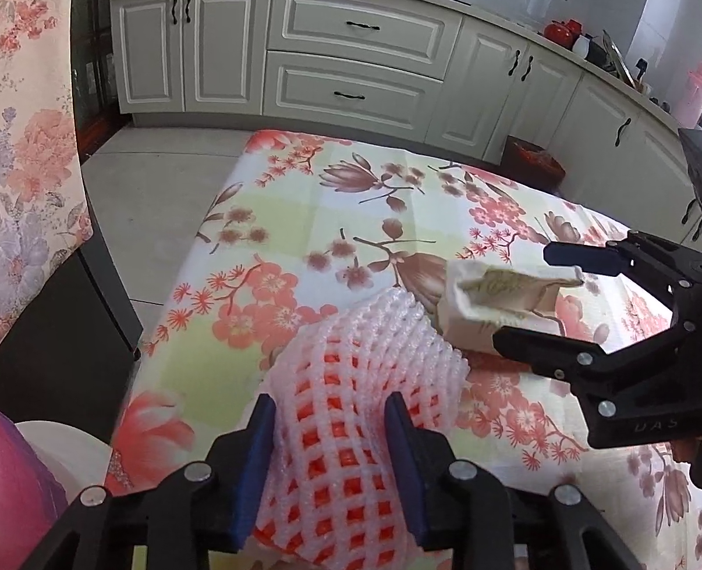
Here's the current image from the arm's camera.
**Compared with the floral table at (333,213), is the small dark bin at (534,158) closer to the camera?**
nope

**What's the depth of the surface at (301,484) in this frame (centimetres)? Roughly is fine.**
around 10cm

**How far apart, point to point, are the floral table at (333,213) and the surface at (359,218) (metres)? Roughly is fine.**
around 0.02m

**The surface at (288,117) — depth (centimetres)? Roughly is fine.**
around 147cm

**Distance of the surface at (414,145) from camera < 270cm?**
yep

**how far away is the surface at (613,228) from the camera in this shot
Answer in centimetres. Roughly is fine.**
around 36cm

